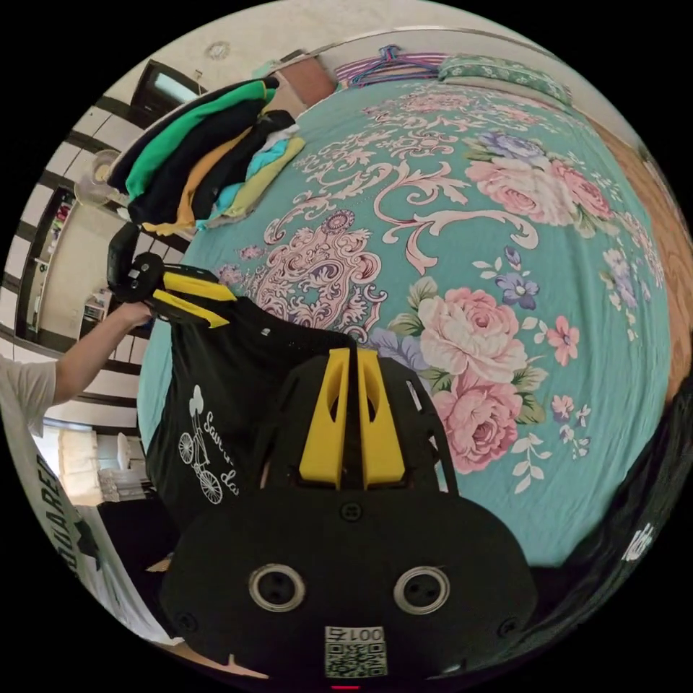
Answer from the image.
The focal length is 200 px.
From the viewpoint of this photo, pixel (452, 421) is 17 centimetres away.
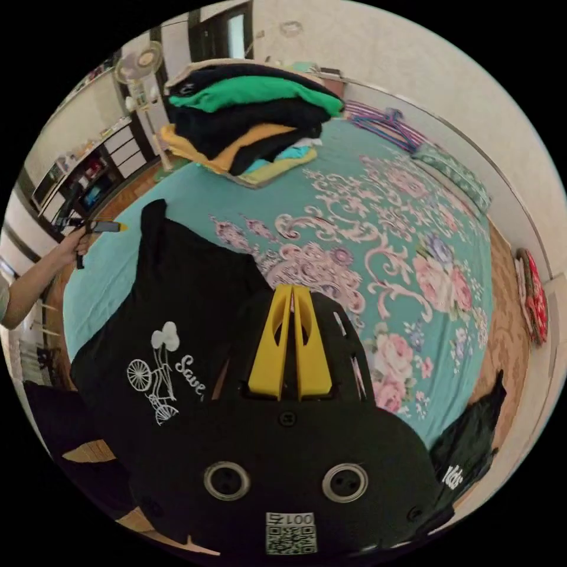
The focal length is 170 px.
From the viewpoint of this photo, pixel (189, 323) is 30 centimetres away.
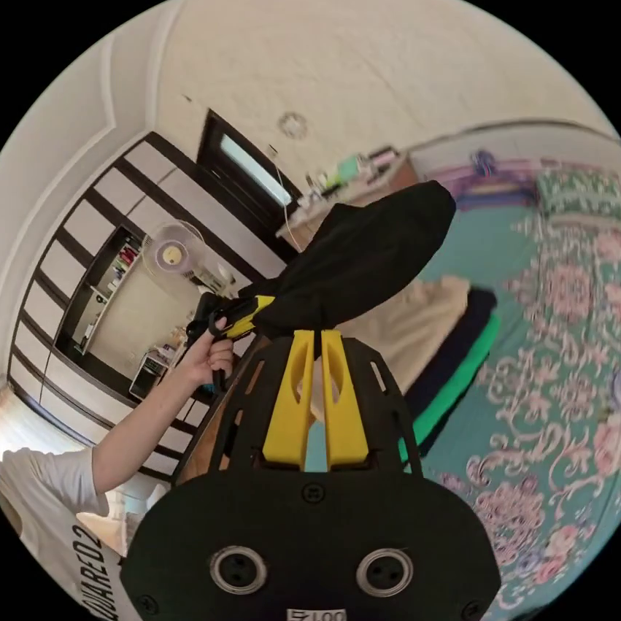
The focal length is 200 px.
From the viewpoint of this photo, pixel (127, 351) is 217 centimetres away.
